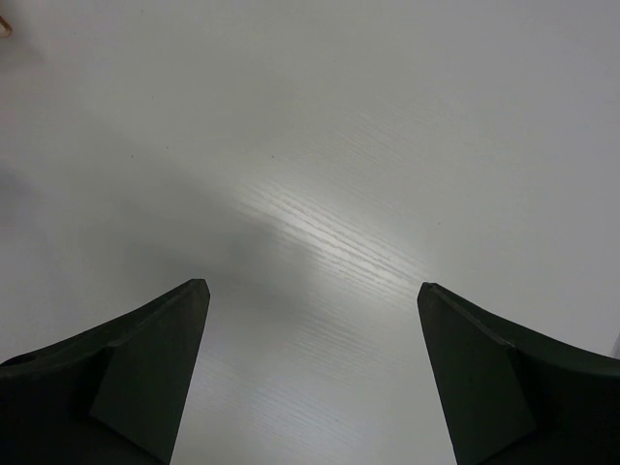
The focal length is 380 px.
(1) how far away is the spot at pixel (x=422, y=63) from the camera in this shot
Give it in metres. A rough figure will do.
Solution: Roughly 0.33 metres.
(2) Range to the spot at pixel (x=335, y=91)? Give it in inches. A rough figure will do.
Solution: It's roughly 13 inches from the lens.
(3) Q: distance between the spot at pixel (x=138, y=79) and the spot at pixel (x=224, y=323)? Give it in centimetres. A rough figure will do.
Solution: roughly 20 centimetres
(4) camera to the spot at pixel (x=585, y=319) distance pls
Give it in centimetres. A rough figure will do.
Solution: I'd estimate 35 centimetres.
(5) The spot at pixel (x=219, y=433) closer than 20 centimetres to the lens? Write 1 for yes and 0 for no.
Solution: 0
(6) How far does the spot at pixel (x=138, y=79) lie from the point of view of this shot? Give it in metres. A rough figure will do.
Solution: About 0.30 metres from the camera.
